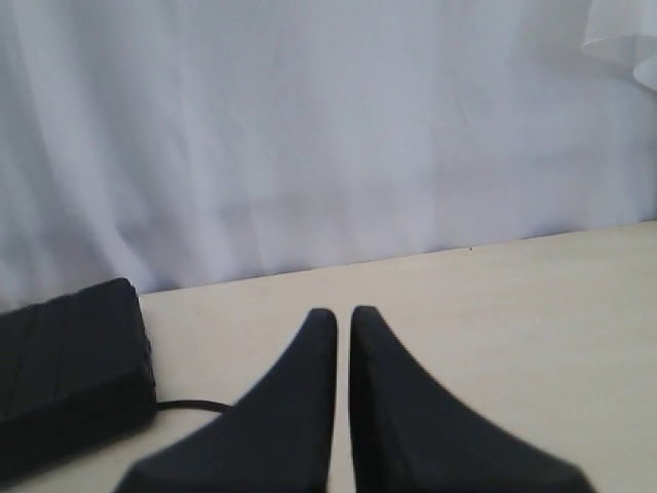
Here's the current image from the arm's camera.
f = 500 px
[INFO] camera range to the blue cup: Not in this picture.
[INFO] depth reading for the spot at pixel (288,447): 6.1 centimetres.
[INFO] foreground pick, the spot at pixel (408,215) vs the spot at pixel (66,417): The spot at pixel (66,417).
[INFO] case in frame: True.
